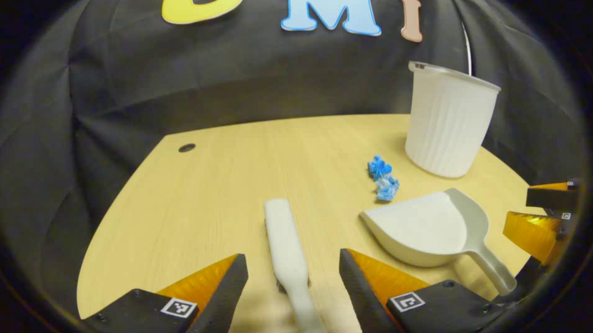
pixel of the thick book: thick book not found
the small broom depth estimate: 19 cm
point (x=293, y=165) camera distance: 45 cm
depth of point (x=382, y=91): 70 cm
